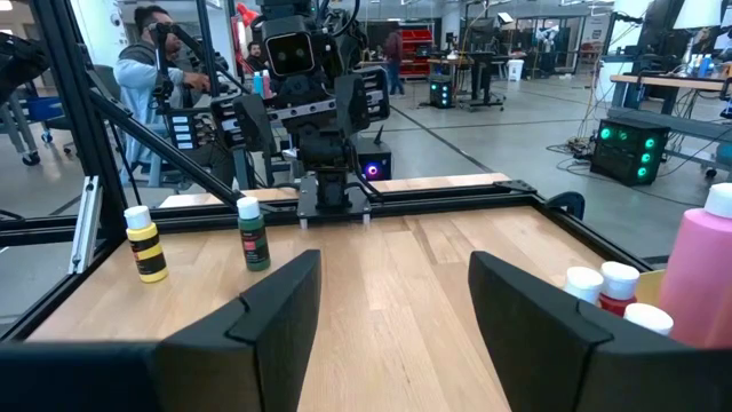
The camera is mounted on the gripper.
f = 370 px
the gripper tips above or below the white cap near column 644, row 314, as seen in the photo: above
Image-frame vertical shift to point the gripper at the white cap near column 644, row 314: down
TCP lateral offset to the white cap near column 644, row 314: 19 centimetres to the right
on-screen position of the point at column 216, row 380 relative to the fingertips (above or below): below
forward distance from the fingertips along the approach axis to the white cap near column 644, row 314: 12 centimetres
